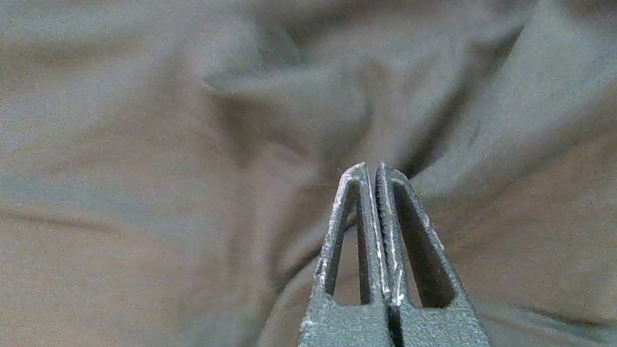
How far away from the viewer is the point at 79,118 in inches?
6.50

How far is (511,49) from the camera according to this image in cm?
12.1

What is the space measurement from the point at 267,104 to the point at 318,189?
33 mm

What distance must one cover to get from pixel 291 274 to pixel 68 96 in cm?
11.1

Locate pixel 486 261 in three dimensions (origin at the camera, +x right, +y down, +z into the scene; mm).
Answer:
(59, 29, 130)

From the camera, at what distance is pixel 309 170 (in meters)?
0.139

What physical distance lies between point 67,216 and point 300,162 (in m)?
0.103

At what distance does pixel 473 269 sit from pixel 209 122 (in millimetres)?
105

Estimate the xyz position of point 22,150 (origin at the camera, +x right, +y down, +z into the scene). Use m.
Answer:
(-0.116, -0.009, 0.174)

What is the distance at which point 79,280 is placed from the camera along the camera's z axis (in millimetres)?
179

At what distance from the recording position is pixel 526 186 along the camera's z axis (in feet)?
0.391

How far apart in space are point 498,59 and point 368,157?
0.050 metres

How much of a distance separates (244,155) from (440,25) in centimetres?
7.9

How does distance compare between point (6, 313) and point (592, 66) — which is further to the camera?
point (6, 313)

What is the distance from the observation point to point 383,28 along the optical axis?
0.132 meters

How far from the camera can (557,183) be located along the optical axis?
0.119m

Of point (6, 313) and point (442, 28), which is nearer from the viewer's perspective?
point (442, 28)

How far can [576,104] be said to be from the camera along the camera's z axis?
11.1 centimetres

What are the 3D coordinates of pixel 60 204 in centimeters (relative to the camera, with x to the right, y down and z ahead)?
(-10.0, 1.3, 17.2)

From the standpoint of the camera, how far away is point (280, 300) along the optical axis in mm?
148

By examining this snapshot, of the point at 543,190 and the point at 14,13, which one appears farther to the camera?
the point at 14,13
